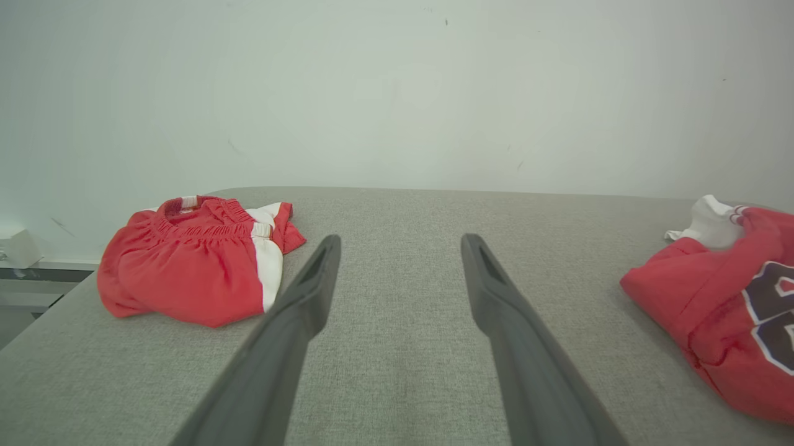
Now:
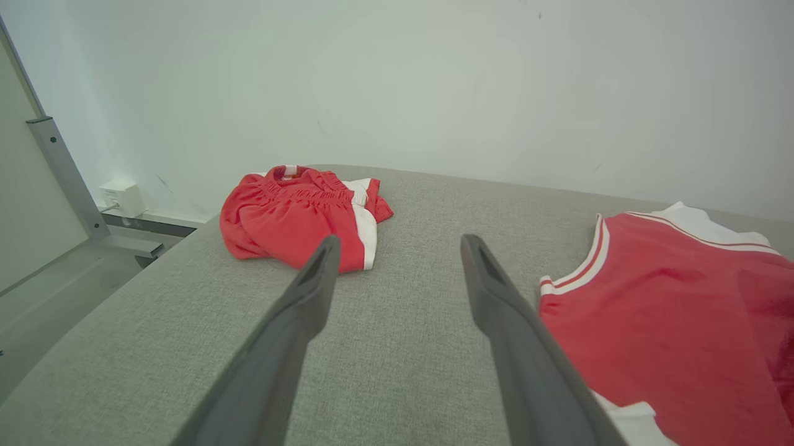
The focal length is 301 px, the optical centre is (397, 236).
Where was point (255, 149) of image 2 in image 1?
[162, 177]
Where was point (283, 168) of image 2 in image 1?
[178, 201]
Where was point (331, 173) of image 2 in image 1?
[234, 201]
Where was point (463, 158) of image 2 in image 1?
[389, 168]
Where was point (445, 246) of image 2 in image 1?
[361, 270]
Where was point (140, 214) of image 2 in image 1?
[35, 263]
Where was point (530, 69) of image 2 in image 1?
[441, 76]
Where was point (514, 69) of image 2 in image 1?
[426, 77]
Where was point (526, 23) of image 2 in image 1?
[432, 31]
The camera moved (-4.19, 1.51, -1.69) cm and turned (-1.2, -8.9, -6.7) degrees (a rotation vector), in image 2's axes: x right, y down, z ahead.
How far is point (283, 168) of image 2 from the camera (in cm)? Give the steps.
Same point in image 1: (178, 201)
Lens distortion: small
Without the rotation = (178, 201) rotated by (1.2, 8.9, 6.7) degrees = (247, 178)
Parallax in x = 247 − 283 = -36 px
Pixels from centre = 247 − 397 = -150 px
Depth = (focal length × move right − pixels from centre × move ahead) ÷ parallax = (301 × (-4.19) − (-150) × (-1.69)) ÷ (-36) = (-1261.19 − 253.5) ÷ (-36) = -1514.69 ÷ (-36) = 42.1 cm
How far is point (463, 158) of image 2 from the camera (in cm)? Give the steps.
Same point in image 1: (389, 168)
Lens distortion: small
Without the rotation = (389, 168) rotated by (1.2, 8.9, 6.7) degrees = (444, 163)
Parallax in x = 444 − 463 = -19 px
Pixels from centre = 444 − 397 = 47 px
Depth = (focal length × move right − pixels from centre × move ahead) ÷ parallax = (301 × (-4.19) − 47 × (-1.69)) ÷ (-19) = (-1261.19 − (-79.43)) ÷ (-19) = -1181.76 ÷ (-19) = 62.2 cm
